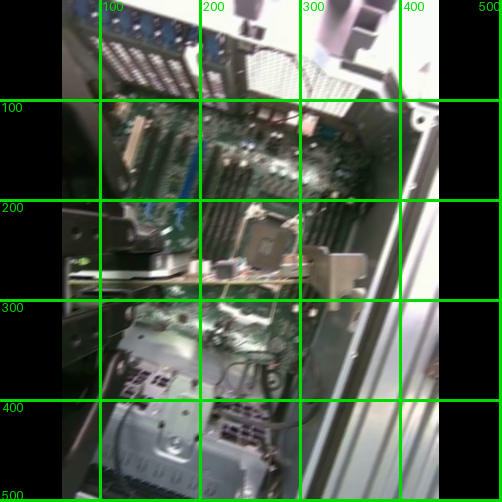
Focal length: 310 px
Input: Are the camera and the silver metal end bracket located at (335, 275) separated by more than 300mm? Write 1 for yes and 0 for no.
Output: 0
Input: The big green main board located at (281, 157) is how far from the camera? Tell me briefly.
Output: Maybe 384mm.
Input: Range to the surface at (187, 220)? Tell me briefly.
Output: 390mm from the camera.
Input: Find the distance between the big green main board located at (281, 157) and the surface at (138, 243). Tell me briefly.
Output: About 299mm apart.
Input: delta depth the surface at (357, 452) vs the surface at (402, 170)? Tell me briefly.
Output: Roughly 155mm farther from the camera.
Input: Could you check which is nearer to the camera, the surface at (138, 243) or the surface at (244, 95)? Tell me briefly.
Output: The surface at (138, 243) is closer to the camera.
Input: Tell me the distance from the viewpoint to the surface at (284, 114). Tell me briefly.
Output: It's 367mm away.
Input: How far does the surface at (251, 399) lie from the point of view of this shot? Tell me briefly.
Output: Roughly 409mm.
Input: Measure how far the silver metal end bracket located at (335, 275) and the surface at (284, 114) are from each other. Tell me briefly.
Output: That's roughly 293mm.
